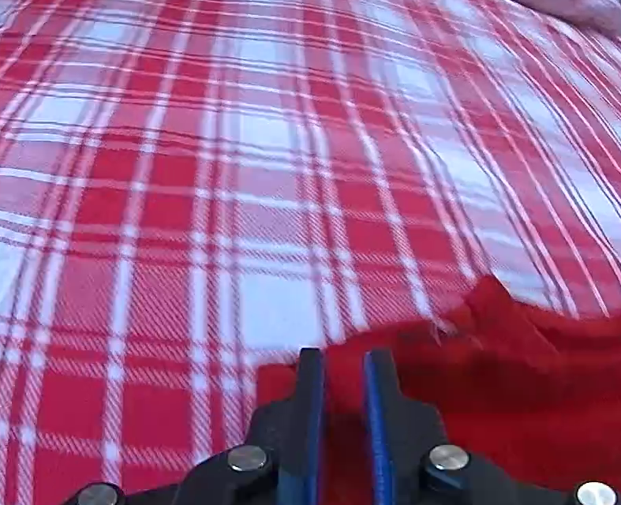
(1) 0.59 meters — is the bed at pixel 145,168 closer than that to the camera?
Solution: yep
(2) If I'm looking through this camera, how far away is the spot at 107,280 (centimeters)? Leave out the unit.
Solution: 24.1
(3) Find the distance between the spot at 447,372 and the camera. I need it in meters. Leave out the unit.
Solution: 0.222
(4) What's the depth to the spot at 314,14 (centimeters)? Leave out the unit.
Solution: 54.1
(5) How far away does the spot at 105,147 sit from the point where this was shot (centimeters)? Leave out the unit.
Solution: 30.7
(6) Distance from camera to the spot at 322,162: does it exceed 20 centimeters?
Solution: yep
